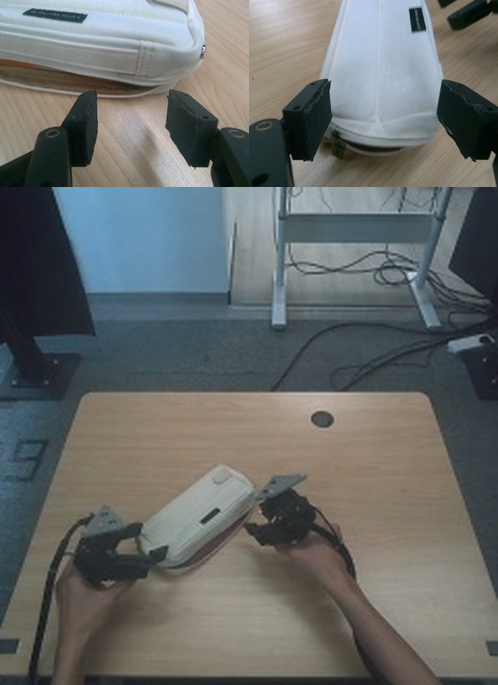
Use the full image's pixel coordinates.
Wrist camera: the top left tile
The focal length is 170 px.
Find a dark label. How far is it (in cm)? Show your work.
Location: (55, 15)
Edge pixels: (24, 12), (85, 18)
Span in pixels = sqrt((85 - 24)**2 + (18 - 12)**2) = 61 px
Physical span ~ 4.3 cm
Depth = focal length * physical span / span in pixels = 170 * 4.3 / 61 = 12.0 cm
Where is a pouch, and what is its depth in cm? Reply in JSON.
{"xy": [82, 43], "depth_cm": 11.4}
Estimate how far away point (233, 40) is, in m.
0.182
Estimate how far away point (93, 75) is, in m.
0.133
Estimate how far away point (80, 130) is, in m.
0.071
